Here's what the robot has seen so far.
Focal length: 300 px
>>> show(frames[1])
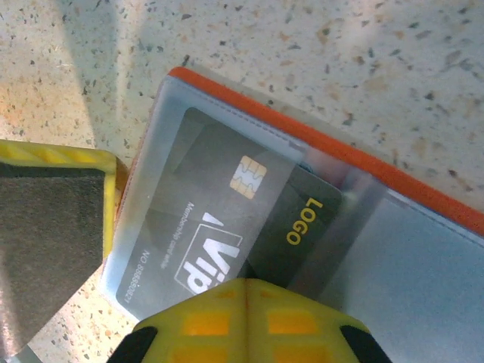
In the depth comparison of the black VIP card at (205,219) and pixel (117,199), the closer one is the black VIP card at (205,219).
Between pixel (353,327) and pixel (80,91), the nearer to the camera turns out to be pixel (353,327).
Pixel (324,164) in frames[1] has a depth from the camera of 83 mm.
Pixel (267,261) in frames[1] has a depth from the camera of 94 mm.
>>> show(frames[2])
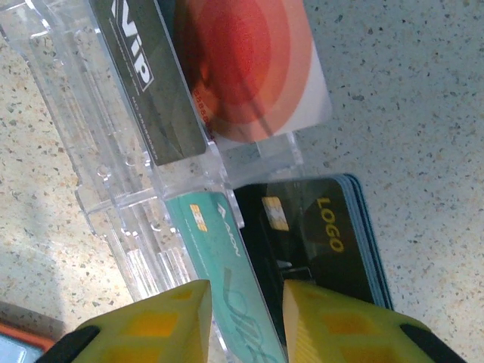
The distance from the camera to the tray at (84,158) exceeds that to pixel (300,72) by 101 mm.
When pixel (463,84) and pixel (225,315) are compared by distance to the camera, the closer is pixel (225,315).
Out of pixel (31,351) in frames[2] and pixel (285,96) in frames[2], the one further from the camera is pixel (31,351) in frames[2].
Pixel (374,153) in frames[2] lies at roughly 185 mm from the camera.
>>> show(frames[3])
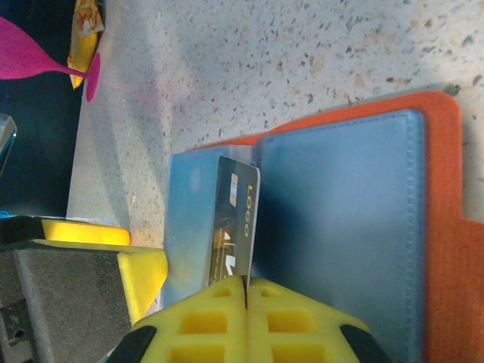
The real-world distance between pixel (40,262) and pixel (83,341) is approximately 36 mm.
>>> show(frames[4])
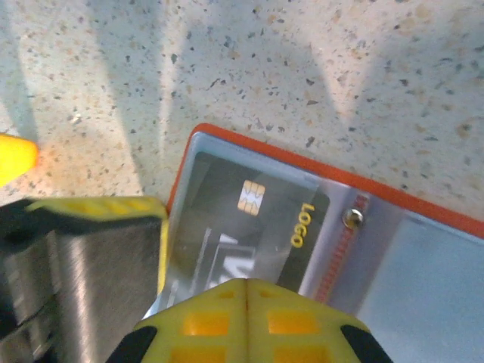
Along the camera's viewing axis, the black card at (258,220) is 117 mm out.
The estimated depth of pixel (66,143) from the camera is 166 mm.
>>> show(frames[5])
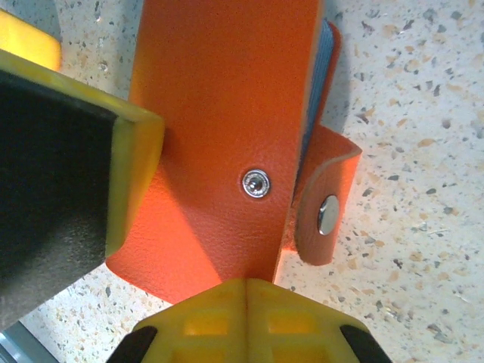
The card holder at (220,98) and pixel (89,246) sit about 49 mm from each other.
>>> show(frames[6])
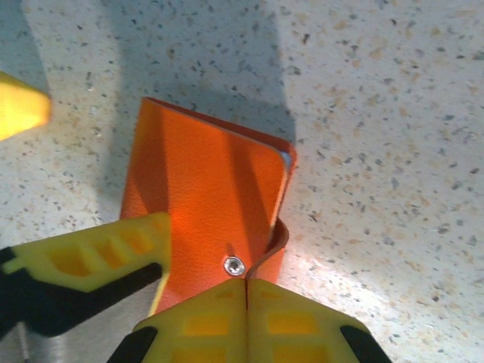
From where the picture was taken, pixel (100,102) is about 144 mm away.
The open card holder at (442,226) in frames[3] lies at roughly 67 mm from the camera.
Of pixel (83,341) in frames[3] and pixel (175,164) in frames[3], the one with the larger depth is pixel (175,164) in frames[3].
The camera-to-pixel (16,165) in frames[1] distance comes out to 68 mm.
